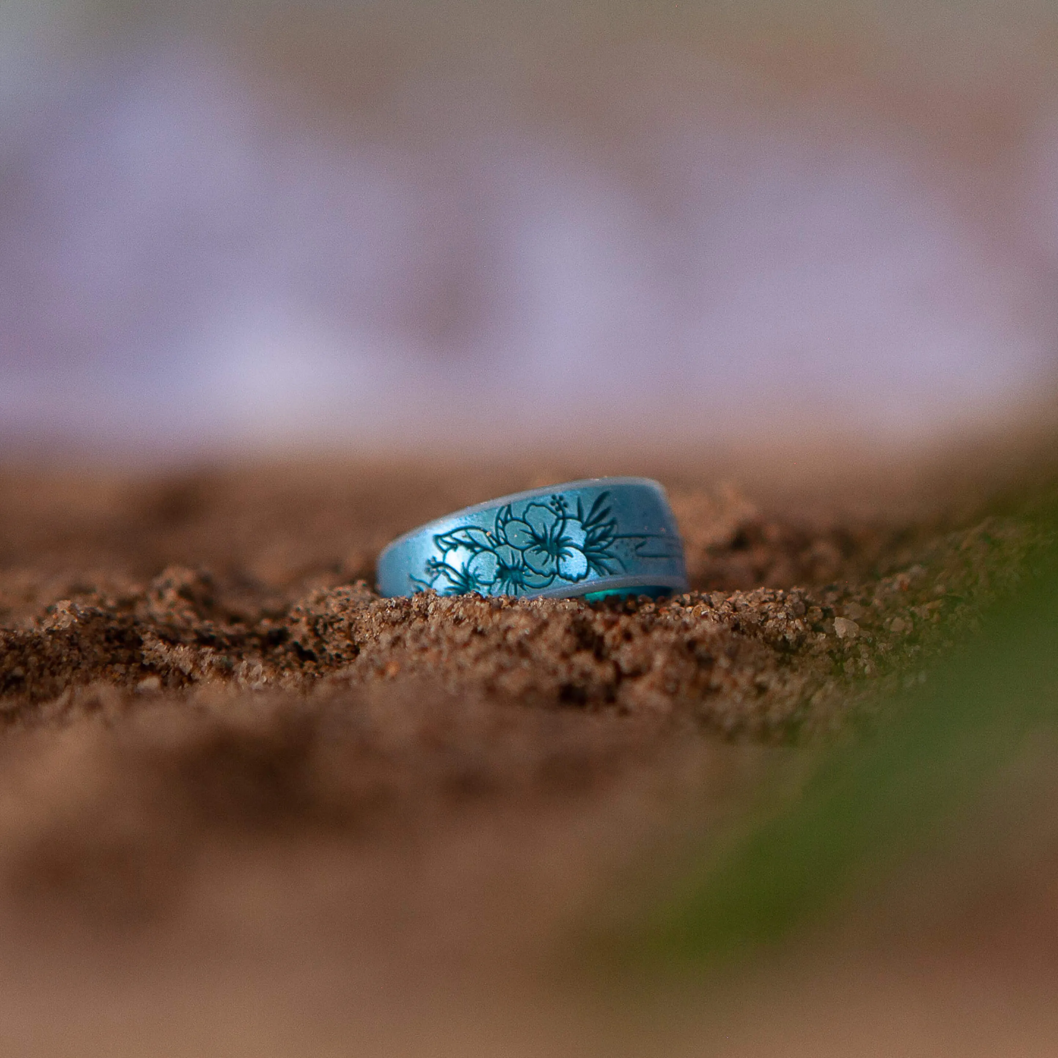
Need to know how long the blue ring at (545, 545) is before moving on. Roughly is fine. 0.02 metres.
